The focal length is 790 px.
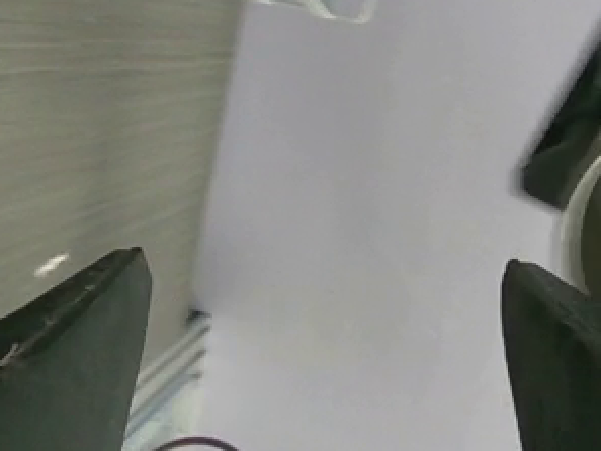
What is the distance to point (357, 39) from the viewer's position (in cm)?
80.4

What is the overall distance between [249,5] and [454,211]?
0.304m

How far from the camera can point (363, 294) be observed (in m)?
0.866

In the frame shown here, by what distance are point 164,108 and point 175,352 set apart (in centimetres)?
29.3

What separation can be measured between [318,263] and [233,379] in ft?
0.581

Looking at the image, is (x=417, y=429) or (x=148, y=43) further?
(x=417, y=429)

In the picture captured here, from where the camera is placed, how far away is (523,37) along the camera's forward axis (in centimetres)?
76.1

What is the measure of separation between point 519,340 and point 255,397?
0.825 meters

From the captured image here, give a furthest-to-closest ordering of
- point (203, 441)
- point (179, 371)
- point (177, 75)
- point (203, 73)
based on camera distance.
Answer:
point (203, 441)
point (179, 371)
point (203, 73)
point (177, 75)

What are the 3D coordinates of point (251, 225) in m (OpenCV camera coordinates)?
(-0.053, -0.001, 0.882)

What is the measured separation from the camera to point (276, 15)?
819mm

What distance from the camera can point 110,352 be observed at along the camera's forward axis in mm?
121

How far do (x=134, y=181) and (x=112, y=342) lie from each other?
52.5 centimetres

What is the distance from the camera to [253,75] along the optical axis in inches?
33.08

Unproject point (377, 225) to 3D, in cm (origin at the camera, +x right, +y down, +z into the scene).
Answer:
(8.2, -0.1, 84.4)

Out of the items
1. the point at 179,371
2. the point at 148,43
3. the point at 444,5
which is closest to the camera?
the point at 148,43

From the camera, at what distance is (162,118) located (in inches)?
25.69

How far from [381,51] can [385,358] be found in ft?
1.093

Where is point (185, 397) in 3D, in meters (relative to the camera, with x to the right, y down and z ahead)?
(-0.130, 0.193, 0.914)

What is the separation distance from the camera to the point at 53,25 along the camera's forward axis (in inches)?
18.44

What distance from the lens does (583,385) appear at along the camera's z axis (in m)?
0.097

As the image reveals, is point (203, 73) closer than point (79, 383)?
No

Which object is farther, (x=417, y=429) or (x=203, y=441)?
(x=203, y=441)
